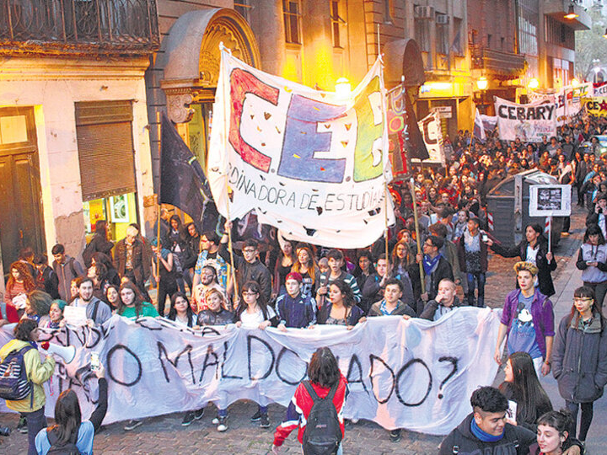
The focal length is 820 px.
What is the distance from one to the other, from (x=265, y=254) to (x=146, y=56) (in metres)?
6.04

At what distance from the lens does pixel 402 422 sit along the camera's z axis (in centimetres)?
814

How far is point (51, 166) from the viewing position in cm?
1458

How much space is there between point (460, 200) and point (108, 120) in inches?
303

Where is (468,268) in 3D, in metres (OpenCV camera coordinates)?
(2.47, 0.61, 12.35)

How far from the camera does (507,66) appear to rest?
45.5m

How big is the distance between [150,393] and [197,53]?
989 centimetres

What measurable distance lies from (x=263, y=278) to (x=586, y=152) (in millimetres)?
19322

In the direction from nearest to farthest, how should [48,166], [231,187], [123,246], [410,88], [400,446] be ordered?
1. [400,446]
2. [231,187]
3. [123,246]
4. [48,166]
5. [410,88]

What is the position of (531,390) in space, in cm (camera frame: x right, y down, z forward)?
(159, 113, 575)

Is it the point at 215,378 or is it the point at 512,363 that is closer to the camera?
the point at 512,363

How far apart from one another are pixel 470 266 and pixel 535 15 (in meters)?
52.5

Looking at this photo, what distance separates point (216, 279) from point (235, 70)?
2505 millimetres

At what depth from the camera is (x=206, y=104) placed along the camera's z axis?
19.7 meters

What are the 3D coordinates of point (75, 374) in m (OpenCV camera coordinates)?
(-2.42, 1.56, 8.62)

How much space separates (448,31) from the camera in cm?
3622

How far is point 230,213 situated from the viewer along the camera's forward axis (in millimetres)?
9792

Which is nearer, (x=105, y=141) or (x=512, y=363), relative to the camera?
(x=512, y=363)

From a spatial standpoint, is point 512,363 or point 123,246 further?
point 123,246

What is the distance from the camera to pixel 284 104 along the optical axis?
9943 millimetres

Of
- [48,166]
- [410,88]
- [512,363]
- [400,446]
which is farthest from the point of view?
[410,88]

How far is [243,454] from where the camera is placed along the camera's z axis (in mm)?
7749

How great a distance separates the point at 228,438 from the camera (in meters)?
8.18
